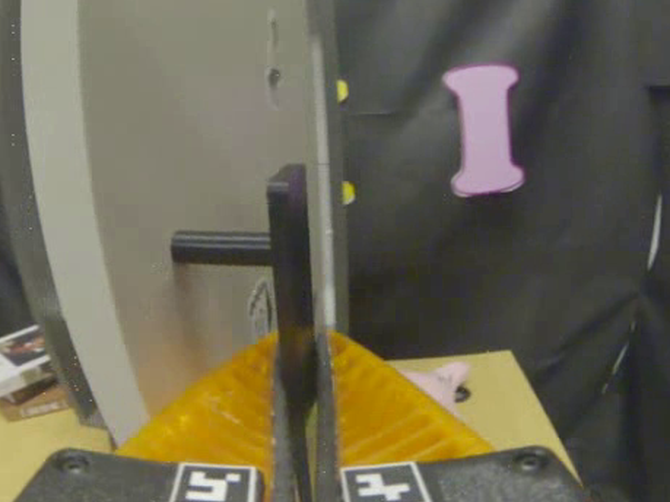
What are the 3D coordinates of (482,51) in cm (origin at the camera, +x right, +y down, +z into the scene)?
(34.1, -48.8, 92.1)

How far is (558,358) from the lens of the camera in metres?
1.212

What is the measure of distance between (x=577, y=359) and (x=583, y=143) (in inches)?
27.68

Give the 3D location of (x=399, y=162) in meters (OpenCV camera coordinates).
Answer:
(0.148, -0.226, 1.046)

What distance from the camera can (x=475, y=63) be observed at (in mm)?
935

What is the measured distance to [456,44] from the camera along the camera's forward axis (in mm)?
923

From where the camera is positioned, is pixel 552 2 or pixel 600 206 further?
pixel 600 206

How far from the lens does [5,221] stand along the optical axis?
3.209ft

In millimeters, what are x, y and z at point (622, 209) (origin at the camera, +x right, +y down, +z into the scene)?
(724, -75, 1020)

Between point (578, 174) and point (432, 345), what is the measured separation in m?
0.618

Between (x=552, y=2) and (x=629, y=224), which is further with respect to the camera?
(x=629, y=224)

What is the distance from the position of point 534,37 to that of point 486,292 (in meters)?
0.712

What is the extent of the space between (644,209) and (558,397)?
68.5cm

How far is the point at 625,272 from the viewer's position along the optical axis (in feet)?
3.554

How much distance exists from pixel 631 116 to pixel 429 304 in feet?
2.399

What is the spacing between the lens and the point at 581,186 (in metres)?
1.017

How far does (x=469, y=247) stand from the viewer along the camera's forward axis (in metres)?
1.111

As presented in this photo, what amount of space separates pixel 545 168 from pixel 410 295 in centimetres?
47.9

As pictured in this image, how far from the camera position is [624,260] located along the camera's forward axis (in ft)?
3.516

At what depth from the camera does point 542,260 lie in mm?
1107
